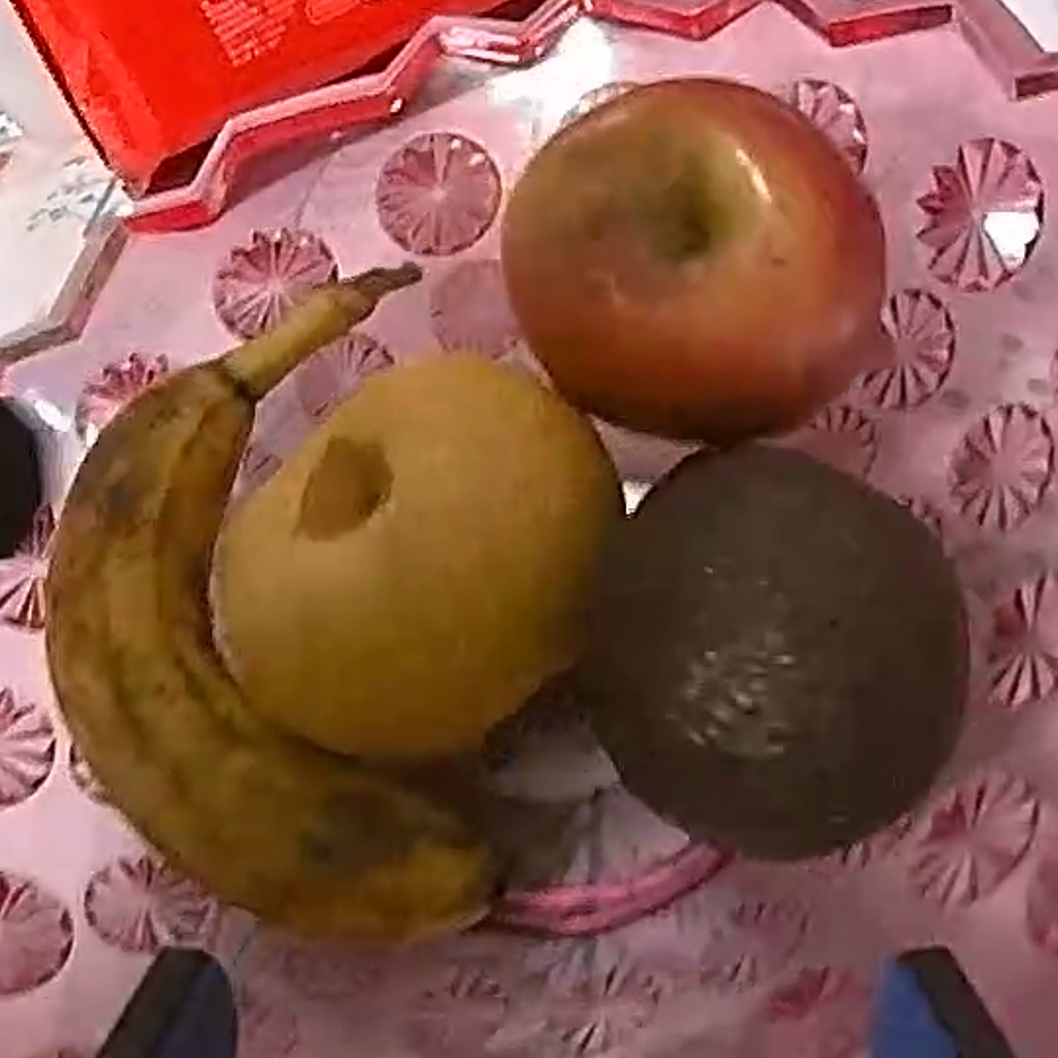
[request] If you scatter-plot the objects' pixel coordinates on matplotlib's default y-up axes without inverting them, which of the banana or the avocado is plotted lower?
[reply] the avocado
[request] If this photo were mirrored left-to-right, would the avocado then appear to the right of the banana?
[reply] no
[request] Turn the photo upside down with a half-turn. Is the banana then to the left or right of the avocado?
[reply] right
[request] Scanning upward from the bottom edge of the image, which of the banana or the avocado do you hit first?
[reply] the banana
